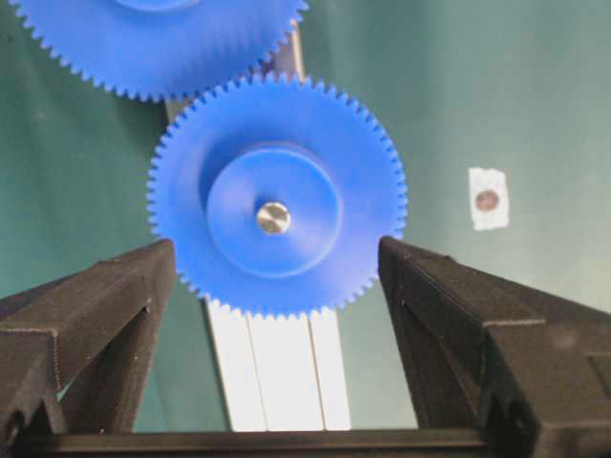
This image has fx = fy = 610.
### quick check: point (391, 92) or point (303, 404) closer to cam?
point (391, 92)

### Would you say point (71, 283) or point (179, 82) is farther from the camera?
point (179, 82)

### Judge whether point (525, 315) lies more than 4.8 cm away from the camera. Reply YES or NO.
YES

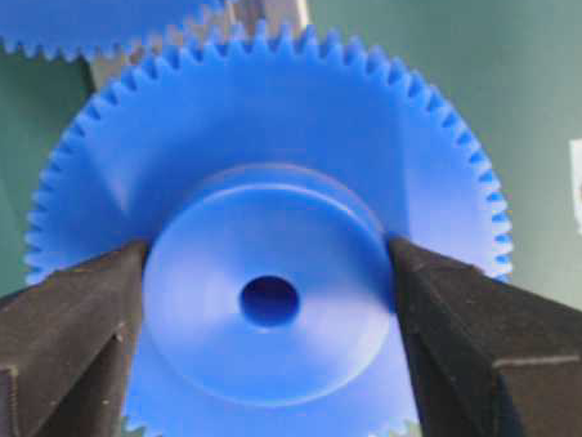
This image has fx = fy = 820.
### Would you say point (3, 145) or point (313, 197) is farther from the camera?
point (3, 145)

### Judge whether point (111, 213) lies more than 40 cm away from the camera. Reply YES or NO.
NO

